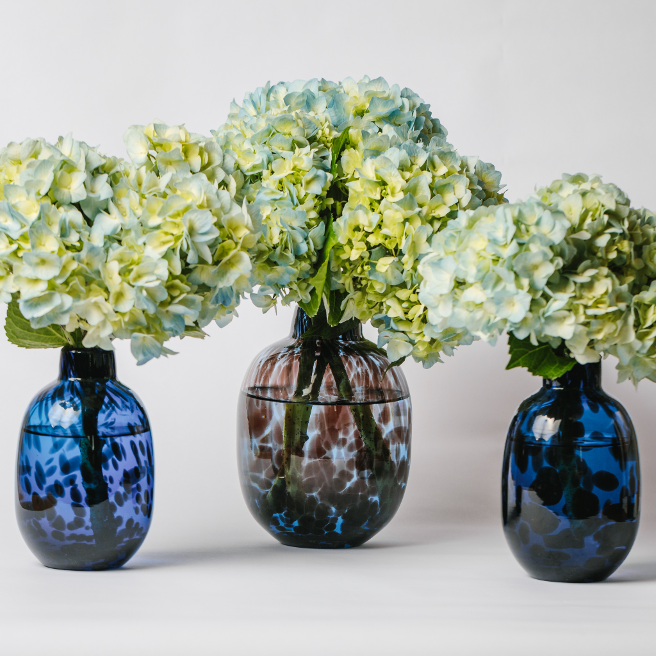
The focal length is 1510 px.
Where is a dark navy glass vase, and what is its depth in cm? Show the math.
Pixel: (324, 439)
Endpoints: (300, 309), (324, 548)
Span in the image = √((324 − 300)² + (548 − 309)²) = 240 px
True span ≈ 22.3 cm
Depth = focal length × true span ÷ span in the image = 1510 × 22.3 ÷ 240 = 140.3 cm
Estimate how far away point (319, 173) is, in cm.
128.2
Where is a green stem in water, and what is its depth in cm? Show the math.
Pixel: (296, 425)
Endpoints: (269, 516), (316, 340)
Span in the image = √((316 − 269)² + (516 − 340)²) = 182 px
True span ≈ 16.9 cm
Depth = focal length × true span ÷ span in the image = 1510 × 16.9 ÷ 182 = 140.2 cm
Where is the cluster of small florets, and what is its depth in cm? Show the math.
Pixel: (311, 168)
Endpoints: (252, 298), (366, 77)
Span in the image = √((366 − 252)² + (298 − 77)²) = 249 px
True span ≈ 21.5 cm
Depth = focal length × true span ÷ span in the image = 1510 × 21.5 ÷ 249 = 130.4 cm
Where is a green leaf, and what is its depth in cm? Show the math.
Pixel: (321, 275)
Endpoints: (309, 316), (331, 218)
Span in the image = √((331 − 309)² + (316 − 218)²) = 100 px
True span ≈ 8.7 cm
Depth = focal length × true span ÷ span in the image = 1510 × 8.7 ÷ 100 = 131.4 cm
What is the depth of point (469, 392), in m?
1.769
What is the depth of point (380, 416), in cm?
140.0
